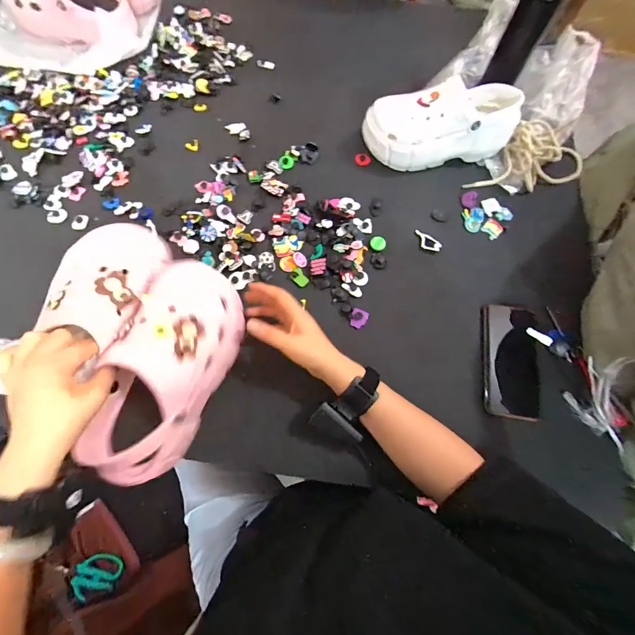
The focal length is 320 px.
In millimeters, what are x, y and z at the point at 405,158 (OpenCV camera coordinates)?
(149, -271, 546)

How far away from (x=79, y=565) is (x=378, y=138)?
98.9 centimetres

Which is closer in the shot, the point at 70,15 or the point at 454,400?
the point at 454,400

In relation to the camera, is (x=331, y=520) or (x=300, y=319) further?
(x=331, y=520)

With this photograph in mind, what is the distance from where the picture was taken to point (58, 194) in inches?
21.20

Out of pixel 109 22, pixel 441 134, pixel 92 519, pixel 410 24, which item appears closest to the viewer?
pixel 441 134

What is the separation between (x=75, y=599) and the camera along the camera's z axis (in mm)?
627

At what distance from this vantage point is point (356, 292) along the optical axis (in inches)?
19.20

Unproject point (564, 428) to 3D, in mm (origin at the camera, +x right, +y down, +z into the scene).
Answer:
(361, 162, 469)

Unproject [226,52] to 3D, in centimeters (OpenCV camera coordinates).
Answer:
(-18.5, -53.7, 65.2)

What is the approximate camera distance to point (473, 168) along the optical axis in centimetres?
57.2

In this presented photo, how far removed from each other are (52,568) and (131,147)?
2.680ft

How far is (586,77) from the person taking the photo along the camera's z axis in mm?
607

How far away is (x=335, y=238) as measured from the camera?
1.679 feet

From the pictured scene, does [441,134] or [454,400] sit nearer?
[454,400]

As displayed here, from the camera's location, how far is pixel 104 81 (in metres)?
0.61

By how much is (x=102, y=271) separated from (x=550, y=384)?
0.60 m

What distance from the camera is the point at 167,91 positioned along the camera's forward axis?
24.06 inches

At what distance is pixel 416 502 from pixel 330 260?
0.34 meters

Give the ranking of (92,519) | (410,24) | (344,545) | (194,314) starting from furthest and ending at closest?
(410,24), (92,519), (344,545), (194,314)

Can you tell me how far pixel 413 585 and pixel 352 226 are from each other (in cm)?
49.4

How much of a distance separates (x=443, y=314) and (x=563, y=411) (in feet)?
0.70

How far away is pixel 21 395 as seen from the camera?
11.55 inches
